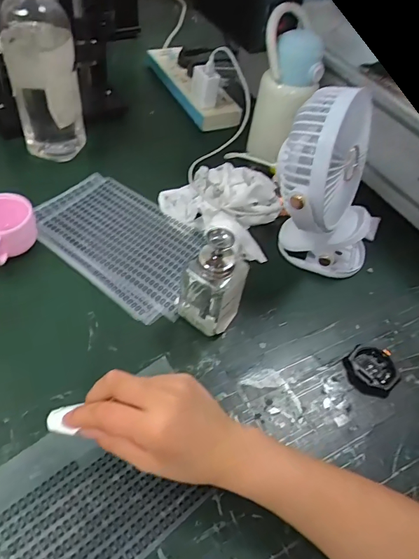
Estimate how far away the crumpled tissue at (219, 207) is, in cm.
56.2
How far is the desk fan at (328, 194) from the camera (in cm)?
48.0
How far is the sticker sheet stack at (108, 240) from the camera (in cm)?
52.4
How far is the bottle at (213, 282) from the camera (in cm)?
42.5
